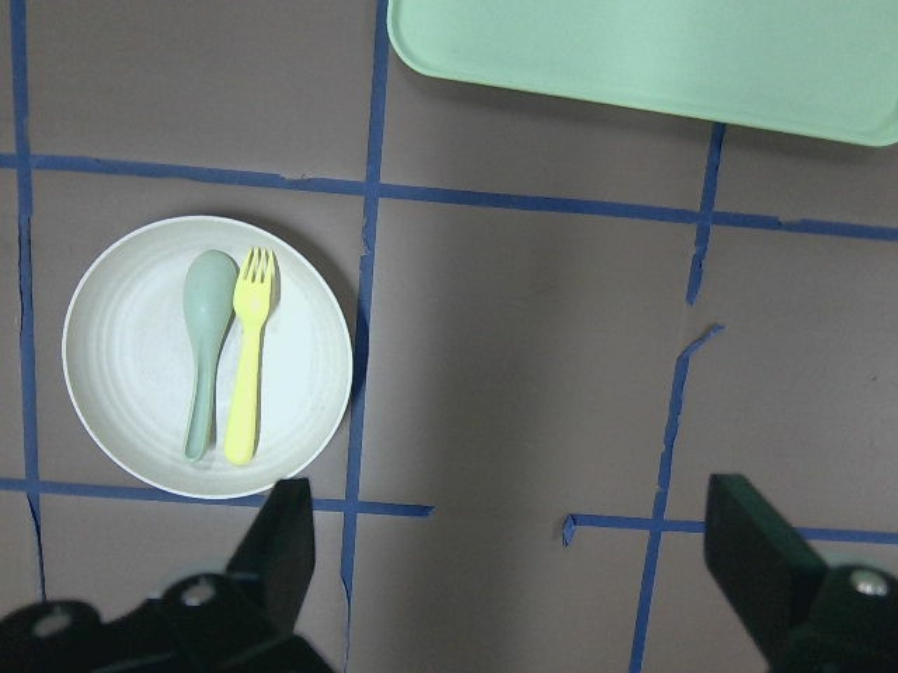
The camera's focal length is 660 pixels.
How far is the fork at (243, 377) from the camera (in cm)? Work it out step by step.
Real size: about 15.6 cm
Edges: (234, 463), (258, 248)
Size in the image = sqrt((258 - 234)^2 + (463 - 248)^2) = 216 px
Depth = focal length * real size / size in the image = 660 * 15.6 / 216 = 47.7 cm
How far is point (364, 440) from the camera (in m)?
0.496
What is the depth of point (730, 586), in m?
0.131
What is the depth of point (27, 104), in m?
0.439
